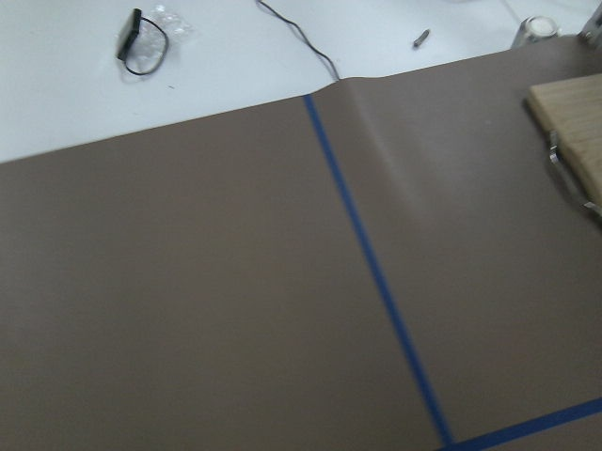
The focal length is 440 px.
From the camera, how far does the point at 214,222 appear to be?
0.458 metres

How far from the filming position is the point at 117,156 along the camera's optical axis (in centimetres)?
49.8

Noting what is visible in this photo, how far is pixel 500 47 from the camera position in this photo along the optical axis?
2.270 ft

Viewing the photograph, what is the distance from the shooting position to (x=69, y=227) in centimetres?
46.2

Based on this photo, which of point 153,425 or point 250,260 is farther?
point 250,260

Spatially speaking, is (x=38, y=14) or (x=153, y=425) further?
(x=38, y=14)

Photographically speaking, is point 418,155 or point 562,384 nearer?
point 562,384

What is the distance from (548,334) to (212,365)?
306mm

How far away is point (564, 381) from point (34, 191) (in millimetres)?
562

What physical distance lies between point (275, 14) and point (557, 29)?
439 millimetres

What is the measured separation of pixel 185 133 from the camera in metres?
0.508

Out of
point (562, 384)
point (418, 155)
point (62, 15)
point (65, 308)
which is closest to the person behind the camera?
point (562, 384)

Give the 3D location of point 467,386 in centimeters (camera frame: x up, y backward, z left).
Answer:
(-13.7, -37.8, -14.3)

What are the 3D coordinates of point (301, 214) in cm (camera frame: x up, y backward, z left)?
(1.4, -45.7, 0.0)

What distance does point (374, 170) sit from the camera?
0.476 meters

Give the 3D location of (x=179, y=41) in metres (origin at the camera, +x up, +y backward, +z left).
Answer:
(0.309, -0.724, 0.203)

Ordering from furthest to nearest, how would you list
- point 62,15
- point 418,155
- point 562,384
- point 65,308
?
1. point 62,15
2. point 418,155
3. point 65,308
4. point 562,384

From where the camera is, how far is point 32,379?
1.305 ft

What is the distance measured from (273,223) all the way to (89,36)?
536mm

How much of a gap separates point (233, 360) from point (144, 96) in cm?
46.4

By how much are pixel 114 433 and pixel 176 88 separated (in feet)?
1.637

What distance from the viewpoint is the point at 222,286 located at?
428 millimetres

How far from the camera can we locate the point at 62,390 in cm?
39.2
